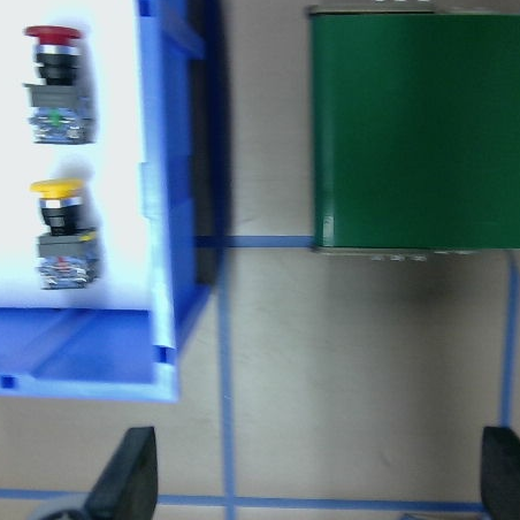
Along the approach vector, what's the offset from the TCP to the red button near column 55, row 83 (mm)?
220 millimeters.
how far do the fingers have to go forward to get to the yellow button near column 62, row 227
(Unit: mm)
231 millimeters.
How big is the sideways gap from the hand to the red button near column 55, row 83, and which way (mm)?
169 millimeters to the left.
Relative to the gripper's current aim, how far over and up or down is the yellow button near column 62, row 227 (mm)?
173 millimeters to the left, then 45 millimeters up.
